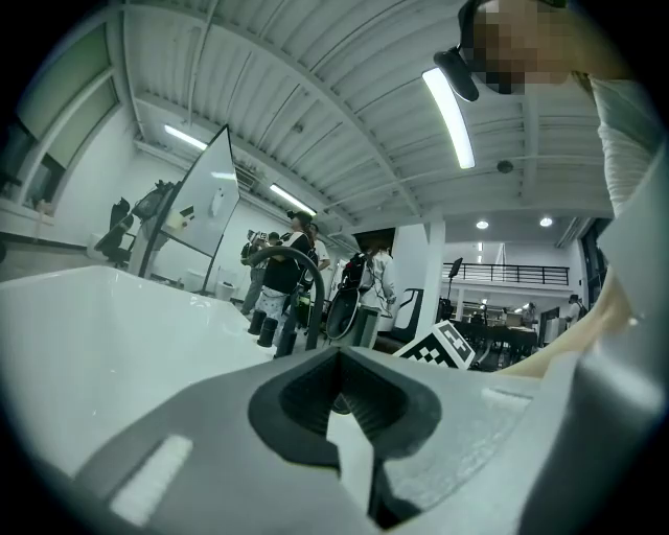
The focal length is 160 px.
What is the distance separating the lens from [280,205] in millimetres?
3907

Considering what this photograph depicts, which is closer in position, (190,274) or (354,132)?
(354,132)

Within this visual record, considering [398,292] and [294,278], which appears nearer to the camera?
[294,278]

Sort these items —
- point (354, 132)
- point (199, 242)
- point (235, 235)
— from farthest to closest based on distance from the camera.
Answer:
point (235, 235) → point (354, 132) → point (199, 242)

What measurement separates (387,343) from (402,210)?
251.4cm

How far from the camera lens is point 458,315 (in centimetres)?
571.0

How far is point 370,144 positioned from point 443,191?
4.847 ft

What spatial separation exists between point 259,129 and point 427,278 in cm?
351.6

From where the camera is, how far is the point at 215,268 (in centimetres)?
301.2

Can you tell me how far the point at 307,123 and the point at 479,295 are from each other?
329.41 inches

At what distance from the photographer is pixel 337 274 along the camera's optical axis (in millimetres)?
5225

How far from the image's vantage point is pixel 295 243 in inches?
53.91

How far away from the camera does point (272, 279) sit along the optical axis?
4.539 ft

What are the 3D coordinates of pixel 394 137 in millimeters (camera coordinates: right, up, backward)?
(742, 1670, -1609)

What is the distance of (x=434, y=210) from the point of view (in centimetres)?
249.9

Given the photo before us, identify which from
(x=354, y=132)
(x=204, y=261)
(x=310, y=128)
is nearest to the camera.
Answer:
(x=354, y=132)

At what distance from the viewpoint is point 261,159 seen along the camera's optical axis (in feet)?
7.525

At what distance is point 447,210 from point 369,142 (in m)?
1.767

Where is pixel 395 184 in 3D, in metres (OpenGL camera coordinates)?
(0.904, 1.277, -2.165)

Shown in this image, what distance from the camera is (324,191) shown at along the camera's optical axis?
3.155 meters

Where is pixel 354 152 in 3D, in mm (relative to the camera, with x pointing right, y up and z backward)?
(273, 1714, -2017)

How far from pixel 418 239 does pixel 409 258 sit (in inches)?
18.98

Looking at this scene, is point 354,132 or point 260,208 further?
point 260,208
